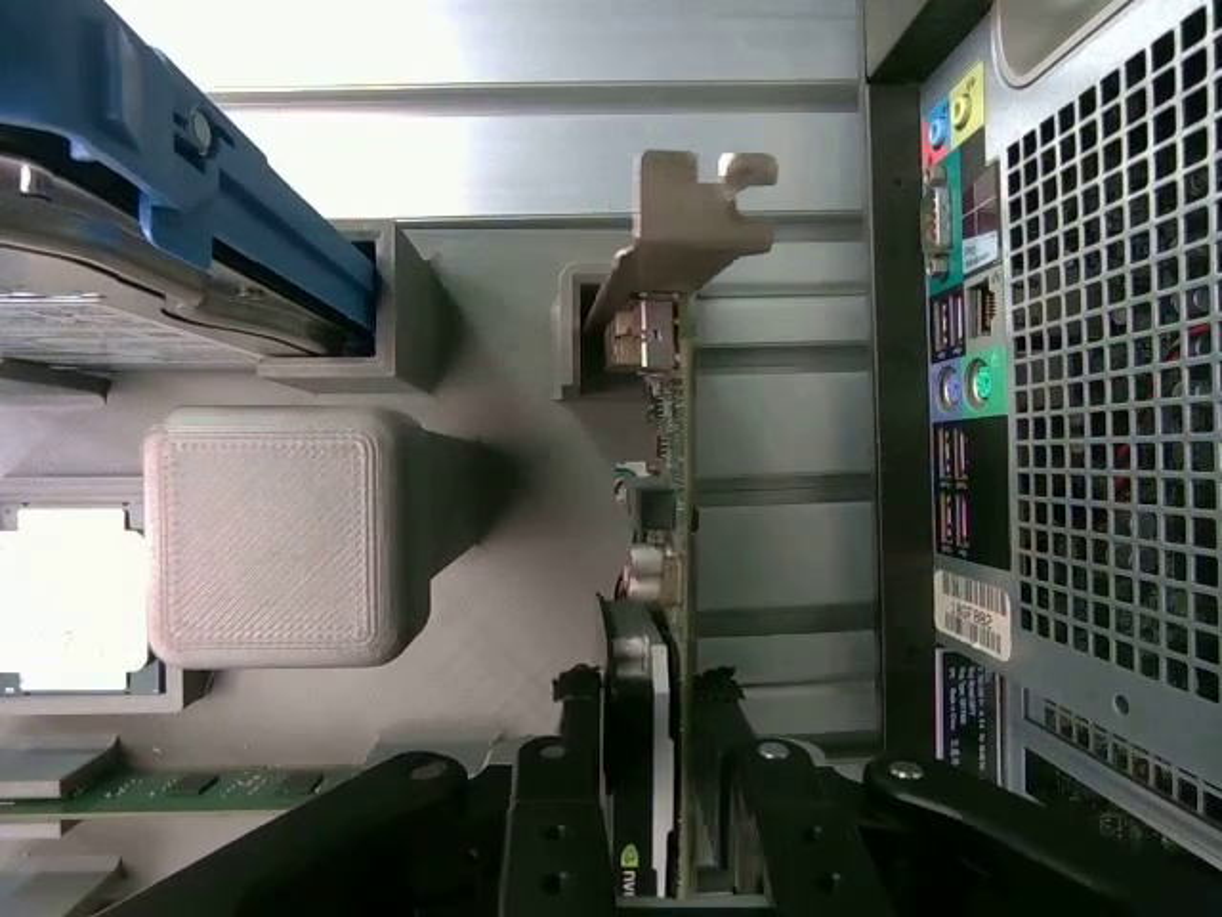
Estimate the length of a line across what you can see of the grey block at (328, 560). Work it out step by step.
Actual size ≈ 2.8 cm
Edge pixels: (327, 408), (330, 668)
Apparent size = √((330 − 327)² + (668 − 408)²) = 260 px
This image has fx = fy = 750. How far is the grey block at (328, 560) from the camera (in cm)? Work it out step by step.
Depth = focal length × actual size ÷ apparent size = 750 × 2.8 ÷ 260 = 8.1 cm
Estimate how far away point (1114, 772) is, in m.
0.164
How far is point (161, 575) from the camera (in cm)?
7.9
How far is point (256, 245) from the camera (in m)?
0.117
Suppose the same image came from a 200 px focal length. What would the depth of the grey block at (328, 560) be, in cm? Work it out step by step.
Depth = focal length × actual size ÷ apparent size = 200 × 2.8 ÷ 260 = 2.2 cm
